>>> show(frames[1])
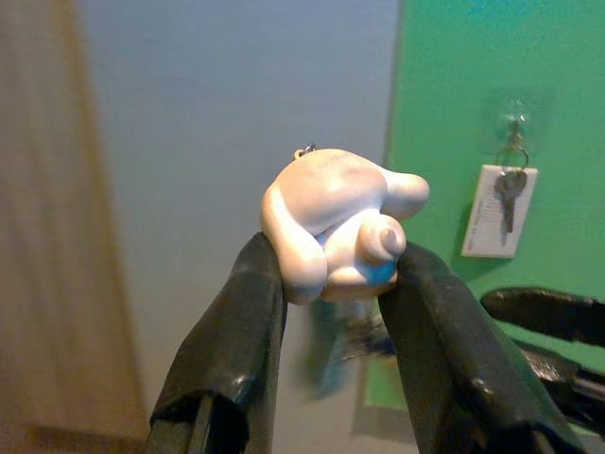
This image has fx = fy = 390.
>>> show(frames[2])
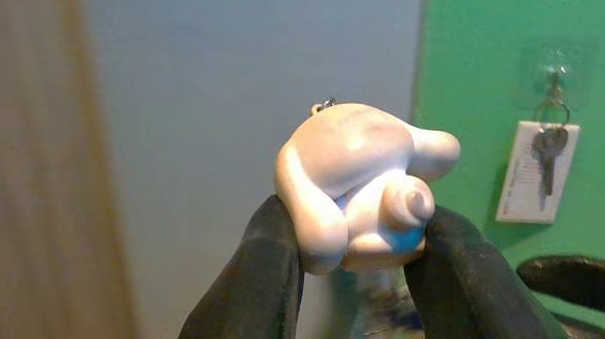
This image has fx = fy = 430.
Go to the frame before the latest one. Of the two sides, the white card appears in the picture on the right.
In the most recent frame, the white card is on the right.
